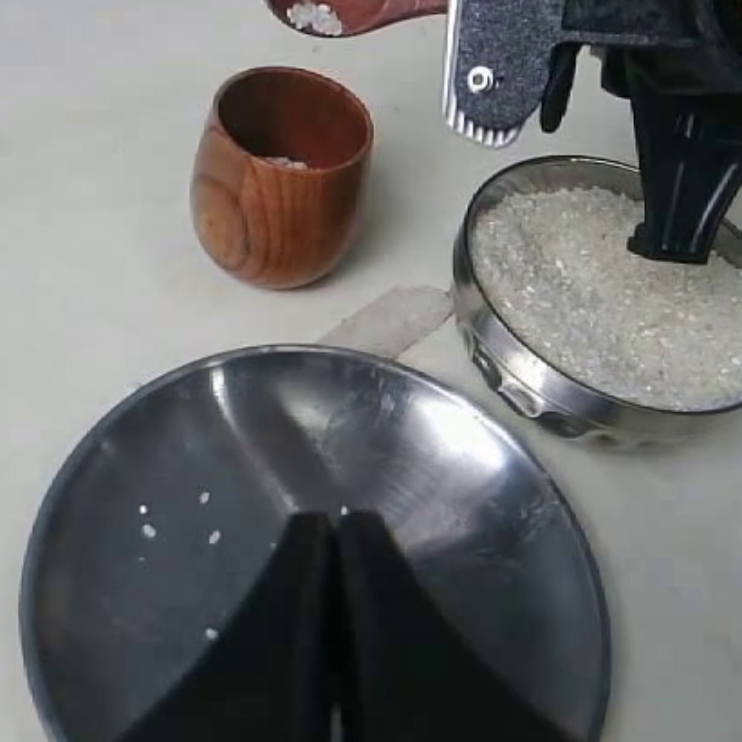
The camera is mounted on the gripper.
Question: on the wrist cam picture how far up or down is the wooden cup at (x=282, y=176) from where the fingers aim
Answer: 1.3 cm up.

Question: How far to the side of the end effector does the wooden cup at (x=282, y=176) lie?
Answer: 1.8 cm to the left.

